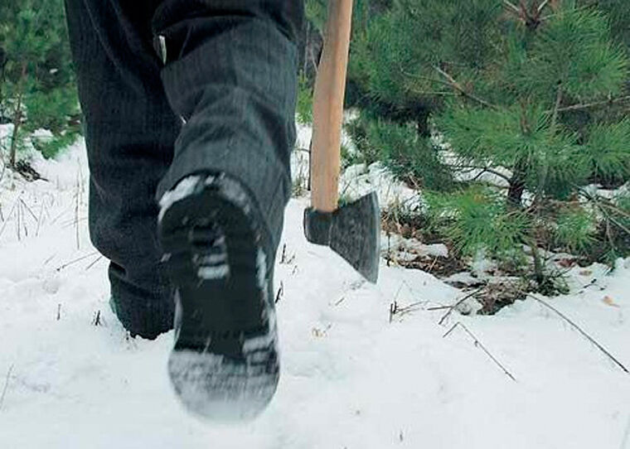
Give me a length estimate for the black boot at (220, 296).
Looks like 0.27 meters.
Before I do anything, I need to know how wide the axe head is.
I'd put it at 0.11 meters.
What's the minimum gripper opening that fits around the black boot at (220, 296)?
About 0.11 meters across.
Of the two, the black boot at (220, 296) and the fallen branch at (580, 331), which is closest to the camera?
The closer one is the black boot.
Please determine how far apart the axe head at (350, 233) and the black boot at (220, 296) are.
0.57 meters or so.
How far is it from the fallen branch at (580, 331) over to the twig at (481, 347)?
Estimated: 0.25 meters.
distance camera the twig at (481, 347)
Roughly 2.06 meters from the viewpoint.
